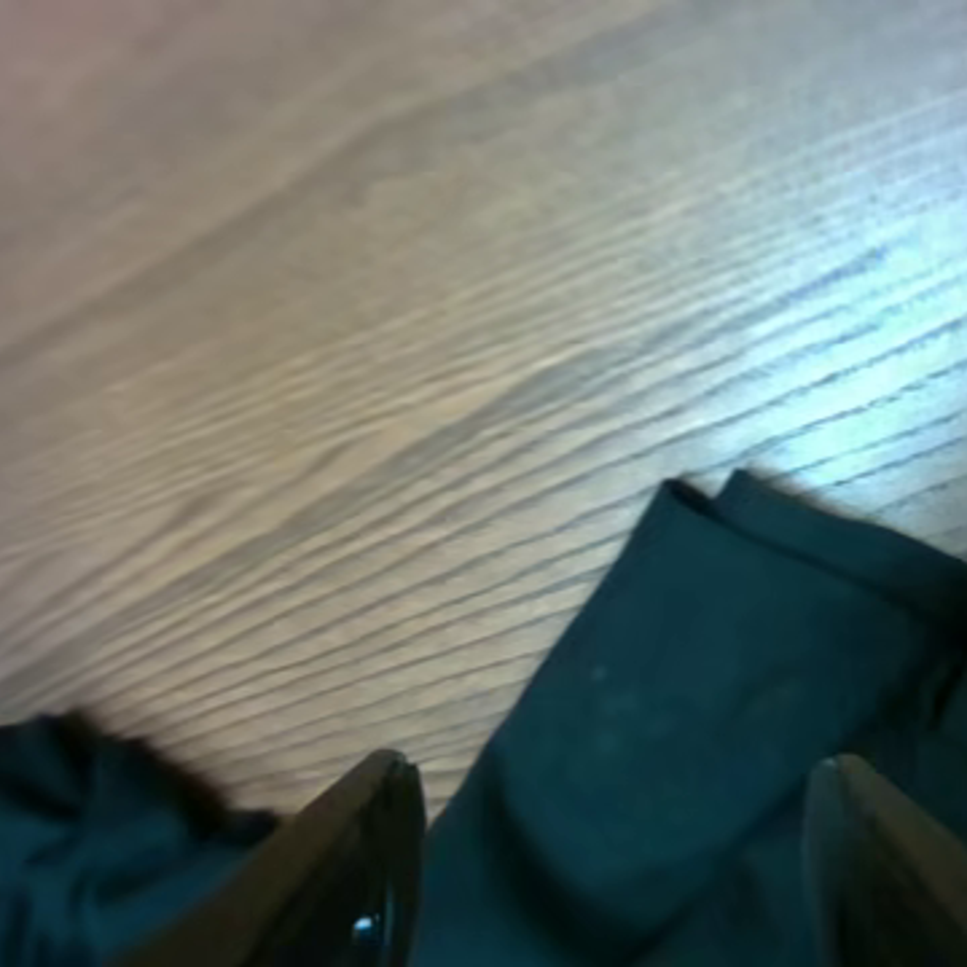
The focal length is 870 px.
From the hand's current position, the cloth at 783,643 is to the right.
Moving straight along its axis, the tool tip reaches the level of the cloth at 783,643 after 13.6 centimeters.
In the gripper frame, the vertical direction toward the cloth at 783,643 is down.
